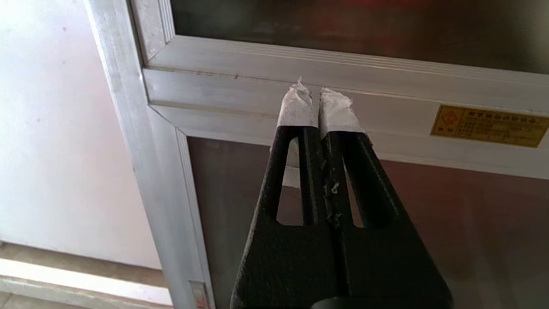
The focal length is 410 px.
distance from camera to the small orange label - 34.8 cm.
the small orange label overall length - 9.2 cm.
